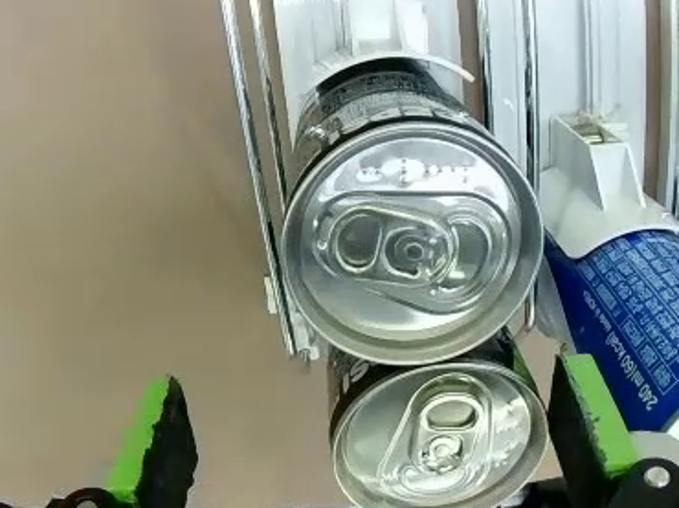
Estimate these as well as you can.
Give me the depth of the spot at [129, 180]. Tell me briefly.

Depth: 25.3 cm.

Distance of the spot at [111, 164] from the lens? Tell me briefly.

The depth is 25.0 cm.

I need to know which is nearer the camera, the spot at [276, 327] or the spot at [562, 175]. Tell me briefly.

The spot at [562, 175] is closer to the camera.

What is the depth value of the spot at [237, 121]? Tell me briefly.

24.5 cm.

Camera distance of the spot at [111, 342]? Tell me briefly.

It's 28.6 cm away.

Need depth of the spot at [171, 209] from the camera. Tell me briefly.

Close to 25.9 cm.

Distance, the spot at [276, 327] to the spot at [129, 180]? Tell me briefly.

8.8 cm or so.

